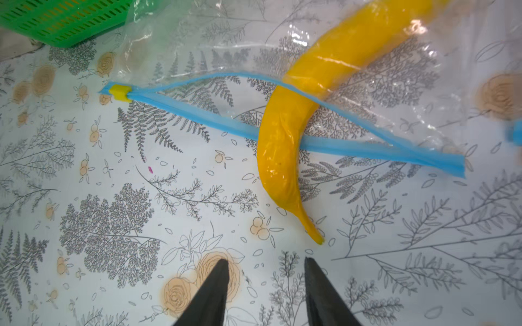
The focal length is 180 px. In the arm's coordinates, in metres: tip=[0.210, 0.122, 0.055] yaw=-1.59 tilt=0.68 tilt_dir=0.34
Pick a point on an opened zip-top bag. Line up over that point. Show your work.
Opened zip-top bag: pixel (381, 78)
Spot straight below the gripper: (281, 245)
Gap right in the image ≈ 0.079 m
Gap up in the image ≈ 0.120 m
Image right, in the arm's axes = (cos(yaw), sin(yaw)) = (cos(-1.59), sin(-1.59)) = (-0.019, -1.000)
Image up, in the arm's axes = (-sin(yaw), cos(yaw)) = (1.000, -0.019)
Move = gap right × image right + gap up × image up = 0.079 × (-0.019, -1.000) + 0.120 × (1.000, -0.019) = (0.118, -0.081) m
New position = tip + move = (0.210, 0.122) + (0.118, -0.081) = (0.328, 0.041) m
Length of the move = √(0.118² + (-0.081)²) = 0.143 m
Lined up to begin with (within 0.02 m)? 0.143 ≥ 0.02, so no
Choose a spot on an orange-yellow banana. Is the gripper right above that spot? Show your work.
Orange-yellow banana: pixel (285, 135)
Spot straight below the gripper: (281, 245)
Gap right in the image ≈ 0.007 m
Gap up in the image ≈ 0.077 m
Image right, in the arm's axes = (cos(yaw), sin(yaw)) = (cos(-1.59), sin(-1.59)) = (-0.019, -1.000)
Image up, in the arm's axes = (-sin(yaw), cos(yaw)) = (1.000, -0.019)
Move = gap right × image right + gap up × image up = 0.007 × (-0.019, -1.000) + 0.077 × (1.000, -0.019) = (0.077, -0.008) m
New position = tip + move = (0.210, 0.122) + (0.077, -0.008) = (0.287, 0.114) m
Length of the move = √(0.077² + (-0.008)²) = 0.077 m
Lined up (within 0.02 m)? 0.077 ≥ 0.02, so no
